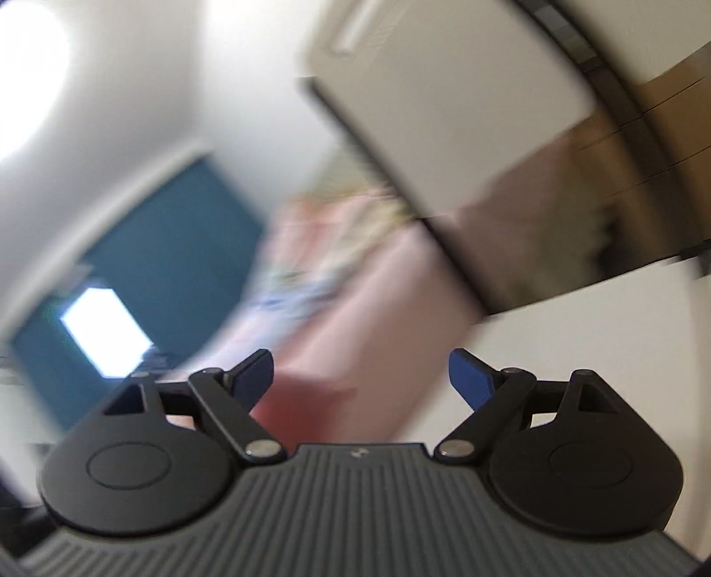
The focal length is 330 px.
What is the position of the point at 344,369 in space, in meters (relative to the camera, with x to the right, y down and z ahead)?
(-0.022, 0.124, 0.421)

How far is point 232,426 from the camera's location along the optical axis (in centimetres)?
6.2

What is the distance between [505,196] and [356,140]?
1.141ft

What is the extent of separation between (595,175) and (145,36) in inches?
107.49

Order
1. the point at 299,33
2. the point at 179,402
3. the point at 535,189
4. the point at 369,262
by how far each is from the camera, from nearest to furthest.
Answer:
the point at 179,402 → the point at 369,262 → the point at 535,189 → the point at 299,33

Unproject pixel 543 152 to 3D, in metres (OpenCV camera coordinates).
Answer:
(0.492, -0.333, 0.751)

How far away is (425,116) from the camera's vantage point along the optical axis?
36.9cm

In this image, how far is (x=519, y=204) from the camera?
0.64 meters

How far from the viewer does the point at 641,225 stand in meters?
0.60

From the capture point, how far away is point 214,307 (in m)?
2.86

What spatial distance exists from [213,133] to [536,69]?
10.396 feet

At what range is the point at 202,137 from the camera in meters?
2.92

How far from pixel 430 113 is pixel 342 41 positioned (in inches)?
6.74

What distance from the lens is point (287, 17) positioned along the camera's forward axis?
1.33m

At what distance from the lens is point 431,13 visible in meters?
0.27

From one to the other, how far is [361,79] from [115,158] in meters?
3.00

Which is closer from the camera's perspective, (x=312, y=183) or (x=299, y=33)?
(x=299, y=33)

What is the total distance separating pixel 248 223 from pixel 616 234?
10.249 feet

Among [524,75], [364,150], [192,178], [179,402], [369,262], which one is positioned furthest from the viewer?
[192,178]

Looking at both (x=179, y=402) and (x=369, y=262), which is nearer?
(x=179, y=402)

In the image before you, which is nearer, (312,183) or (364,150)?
(364,150)

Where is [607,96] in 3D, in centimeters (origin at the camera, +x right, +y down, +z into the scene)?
(22.5, -16.3, 20.4)

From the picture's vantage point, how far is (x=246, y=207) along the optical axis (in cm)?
321.9
